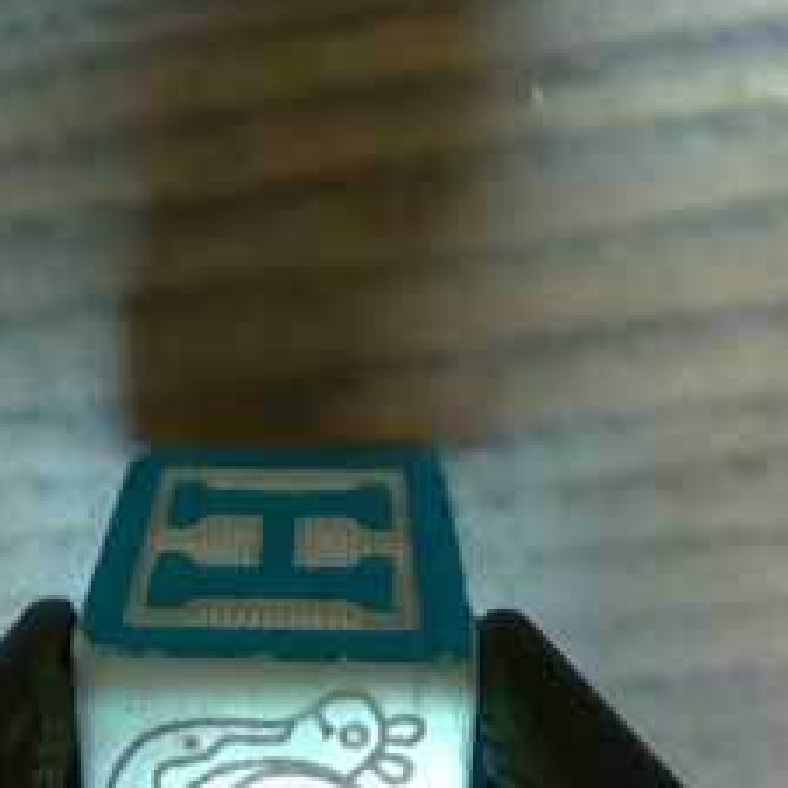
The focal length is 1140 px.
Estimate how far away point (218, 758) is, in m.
0.078
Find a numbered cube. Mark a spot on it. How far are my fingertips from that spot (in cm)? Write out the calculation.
Where the fingertips would meet: at (306, 664), depth ~ 9.5 cm
Numbered cube: at (274, 653), depth ~ 7.8 cm
Ahead = object depth - fingertip depth = 7.8 - 9.5 = -1.7 cm
Right of the fingertips ~ -0.2 cm
Down from the fingertips ~ -0.7 cm
Distance = sqrt(ahead**2 + right**2 + down**2) = sqrt((-1.7)**2 + (-0.2)**2 + (-0.7)**2) = 1.8 cm
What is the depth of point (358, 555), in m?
0.089
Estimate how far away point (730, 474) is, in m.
0.111
